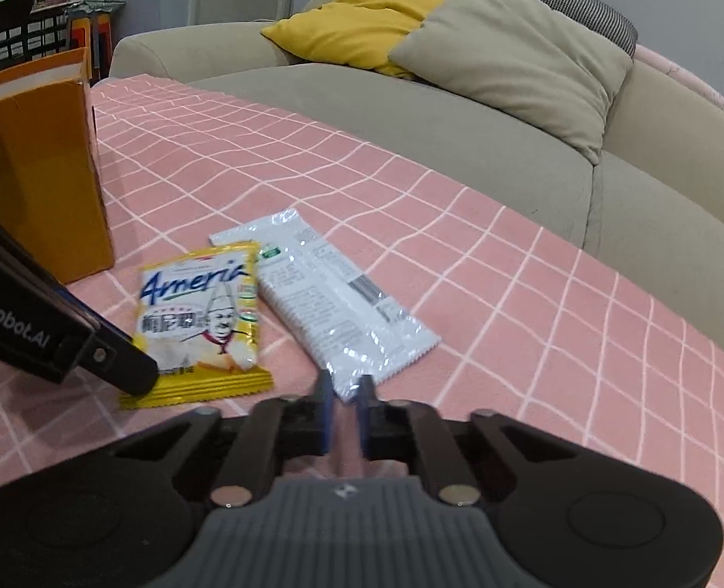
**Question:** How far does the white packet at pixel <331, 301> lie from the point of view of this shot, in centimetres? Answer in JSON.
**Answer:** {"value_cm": 19.5}

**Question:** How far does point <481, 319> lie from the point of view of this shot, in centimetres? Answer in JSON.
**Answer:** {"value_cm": 21.3}

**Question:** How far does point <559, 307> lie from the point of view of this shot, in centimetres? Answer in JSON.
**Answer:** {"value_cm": 23.6}

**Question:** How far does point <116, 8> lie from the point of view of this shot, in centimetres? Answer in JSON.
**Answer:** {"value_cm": 163.7}

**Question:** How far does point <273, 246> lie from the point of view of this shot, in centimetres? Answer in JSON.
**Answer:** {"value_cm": 22.4}

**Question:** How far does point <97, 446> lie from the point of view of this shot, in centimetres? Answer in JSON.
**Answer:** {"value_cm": 12.2}

